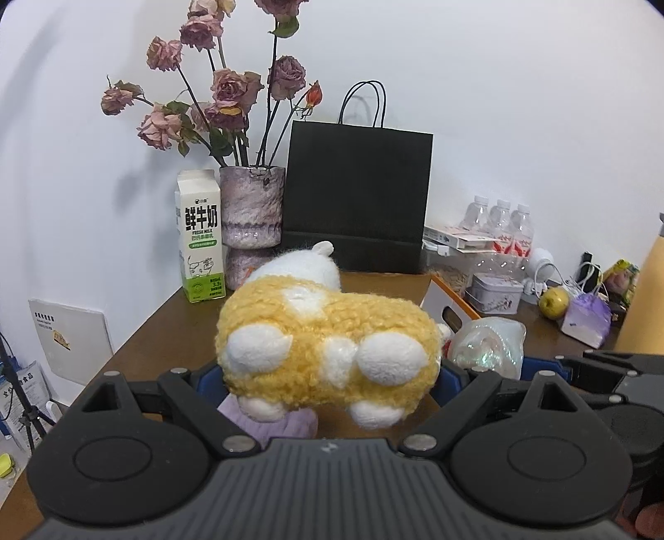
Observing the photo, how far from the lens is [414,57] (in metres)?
0.526

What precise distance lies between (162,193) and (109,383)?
0.671 m

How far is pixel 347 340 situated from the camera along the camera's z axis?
0.102 metres

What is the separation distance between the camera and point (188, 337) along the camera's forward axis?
1.369 feet

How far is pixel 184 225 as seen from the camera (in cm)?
47.4

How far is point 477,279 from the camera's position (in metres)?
0.590

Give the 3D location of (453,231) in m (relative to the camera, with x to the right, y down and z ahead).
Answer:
(0.242, -0.089, 0.573)

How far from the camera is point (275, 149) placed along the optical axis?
1.910 ft

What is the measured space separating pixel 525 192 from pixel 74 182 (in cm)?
116.2

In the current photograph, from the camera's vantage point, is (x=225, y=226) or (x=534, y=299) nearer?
(x=225, y=226)

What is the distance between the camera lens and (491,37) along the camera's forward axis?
489mm

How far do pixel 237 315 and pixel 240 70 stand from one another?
64.3cm

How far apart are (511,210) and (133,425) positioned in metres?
0.771

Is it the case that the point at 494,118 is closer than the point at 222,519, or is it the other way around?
the point at 222,519

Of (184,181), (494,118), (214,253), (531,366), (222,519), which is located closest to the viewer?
(222,519)

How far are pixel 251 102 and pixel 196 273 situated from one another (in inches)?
11.84

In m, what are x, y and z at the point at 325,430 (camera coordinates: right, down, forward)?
(-0.006, 0.152, 0.280)

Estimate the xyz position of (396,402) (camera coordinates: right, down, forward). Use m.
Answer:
(0.023, 0.044, 0.101)

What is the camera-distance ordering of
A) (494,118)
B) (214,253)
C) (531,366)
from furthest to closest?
1. (494,118)
2. (214,253)
3. (531,366)

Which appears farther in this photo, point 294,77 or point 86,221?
point 86,221

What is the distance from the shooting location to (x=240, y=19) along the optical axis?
488 mm

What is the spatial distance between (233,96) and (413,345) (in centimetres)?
42.9

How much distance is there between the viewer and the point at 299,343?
4.02 inches
